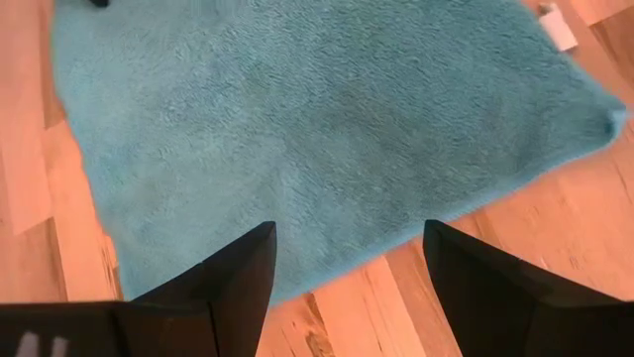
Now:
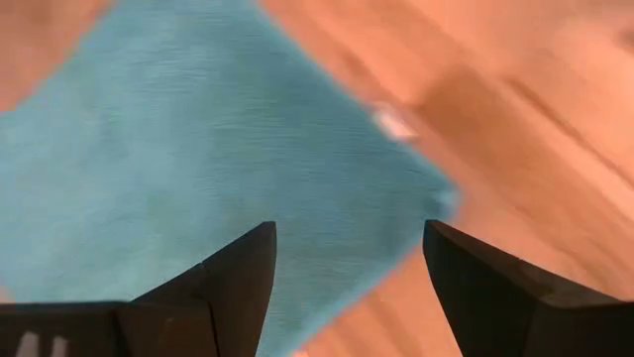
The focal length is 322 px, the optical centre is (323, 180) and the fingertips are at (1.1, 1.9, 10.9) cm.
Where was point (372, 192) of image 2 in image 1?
[512, 99]
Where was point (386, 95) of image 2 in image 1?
out of view
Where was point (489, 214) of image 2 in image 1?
out of view
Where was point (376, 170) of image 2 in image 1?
[522, 75]
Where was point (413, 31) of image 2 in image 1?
out of view
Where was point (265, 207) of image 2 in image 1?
[384, 99]
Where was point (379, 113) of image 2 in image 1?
[541, 13]
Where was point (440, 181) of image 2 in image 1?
[600, 99]
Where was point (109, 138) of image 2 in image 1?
out of view
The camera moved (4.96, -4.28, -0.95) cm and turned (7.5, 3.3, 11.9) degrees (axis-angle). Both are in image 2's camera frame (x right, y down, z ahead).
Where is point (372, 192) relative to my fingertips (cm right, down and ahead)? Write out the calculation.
Same point in image 1: (512, 99)
Lens distortion: small
With the camera's turn undone = (512, 99) rotated by (-7.5, -3.3, -11.9) degrees = (468, 111)
Parallax in x = 468 - 372 = 96 px
Pixels from centre = 468 - 323 = 145 px
Depth = (focal length * move right - pixels from centre * move ahead) / parallax = (322 * 4.96 - 145 * (-0.95)) / 96 = (1597.12 - (-137.75)) / 96 = 1734.87 / 96 = 18.1 cm
Right of the camera = (x - centre x) * depth / focal length = (372 - 323) * 18.1 / 322 = 2.8 cm
Down from the camera = (y - centre y) * depth / focal length = (192 - 180) * 18.1 / 322 = 0.7 cm
Offset = (right, down, depth) - fingertips = (2.8, 0.7, 18.1) - (1.1, 1.9, 10.9) = (1.7, -1.2, 7.2) cm
If I closed now, would that point be between the fingertips? no
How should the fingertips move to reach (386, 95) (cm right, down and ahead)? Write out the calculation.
Same point in image 1: out of view, so can't triangulate
Depth: about 18.5 cm
Right of the camera = (x - centre x) * depth / focal length = (386 - 323) * 18.5 / 322 = 3.6 cm
Down from the camera = (y - centre y) * depth / focal length = (95 - 180) * 18.5 / 322 = -4.9 cm
Offset = (right, down, depth) - fingertips = (3.6, -4.9, 18.5) - (1.1, 1.9, 10.9) = (2.5, -6.8, 7.6) cm
If I closed now, would that point be between the fingertips? no
